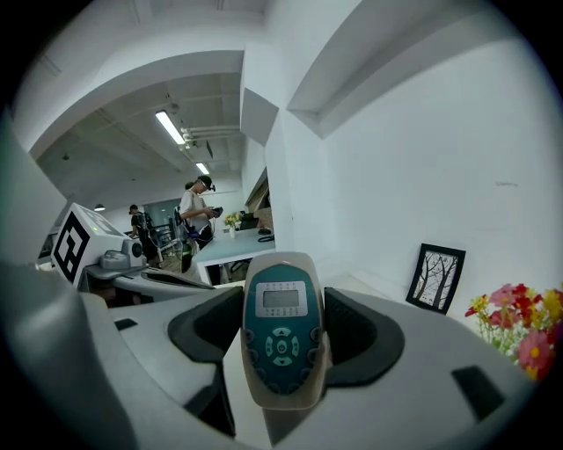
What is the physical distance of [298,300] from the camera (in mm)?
94

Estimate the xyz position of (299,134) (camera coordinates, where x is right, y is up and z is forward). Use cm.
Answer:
(7.4, 40.1, 52.7)

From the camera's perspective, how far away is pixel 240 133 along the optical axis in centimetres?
253.2

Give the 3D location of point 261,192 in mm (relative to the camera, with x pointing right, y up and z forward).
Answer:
(-386, 573, 2349)

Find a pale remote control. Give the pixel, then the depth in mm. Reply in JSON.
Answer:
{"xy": [283, 333], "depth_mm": 78}

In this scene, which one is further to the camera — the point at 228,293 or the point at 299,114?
the point at 299,114

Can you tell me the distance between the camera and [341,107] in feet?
1.303

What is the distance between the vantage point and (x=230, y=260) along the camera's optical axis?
94.9 cm

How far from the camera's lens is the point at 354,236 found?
480 mm

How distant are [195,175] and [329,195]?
5816mm

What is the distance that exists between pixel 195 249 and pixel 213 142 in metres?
3.098

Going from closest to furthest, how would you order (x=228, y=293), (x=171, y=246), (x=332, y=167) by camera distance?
(x=228, y=293) → (x=332, y=167) → (x=171, y=246)

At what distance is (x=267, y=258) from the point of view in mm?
114

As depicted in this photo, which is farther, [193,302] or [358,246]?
[358,246]

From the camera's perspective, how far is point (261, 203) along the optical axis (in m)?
1.142

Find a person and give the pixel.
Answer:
[199, 215]

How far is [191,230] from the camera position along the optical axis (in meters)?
1.490

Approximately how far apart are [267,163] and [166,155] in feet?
14.990

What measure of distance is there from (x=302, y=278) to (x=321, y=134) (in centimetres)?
67.0
